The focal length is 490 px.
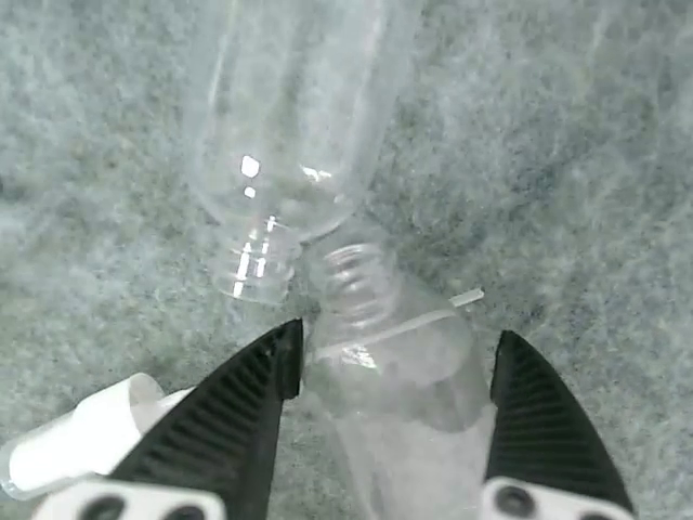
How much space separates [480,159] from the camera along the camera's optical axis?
131mm

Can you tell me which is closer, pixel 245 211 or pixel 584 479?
pixel 584 479

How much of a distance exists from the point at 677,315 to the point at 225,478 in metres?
0.14

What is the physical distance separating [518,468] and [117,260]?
112 mm

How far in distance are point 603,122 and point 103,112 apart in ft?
0.42

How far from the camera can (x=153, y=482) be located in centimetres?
8.0

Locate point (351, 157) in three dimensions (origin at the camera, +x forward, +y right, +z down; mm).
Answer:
(129, -1, -27)

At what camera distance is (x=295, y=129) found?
12.7 centimetres

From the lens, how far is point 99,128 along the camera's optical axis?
0.12 m

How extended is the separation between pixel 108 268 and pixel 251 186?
0.05m

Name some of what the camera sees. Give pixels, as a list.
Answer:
- uncapped bottle (394, 401)

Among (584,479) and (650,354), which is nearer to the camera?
(584,479)

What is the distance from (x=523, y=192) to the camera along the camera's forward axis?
133 millimetres

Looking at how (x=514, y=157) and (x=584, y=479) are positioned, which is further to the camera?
(x=514, y=157)

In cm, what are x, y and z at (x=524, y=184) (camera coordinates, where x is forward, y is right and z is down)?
(13.3, 4.6, -2.1)

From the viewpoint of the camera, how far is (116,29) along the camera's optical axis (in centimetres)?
11.8

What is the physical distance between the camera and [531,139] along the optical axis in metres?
0.13

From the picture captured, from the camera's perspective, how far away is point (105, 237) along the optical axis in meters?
0.13
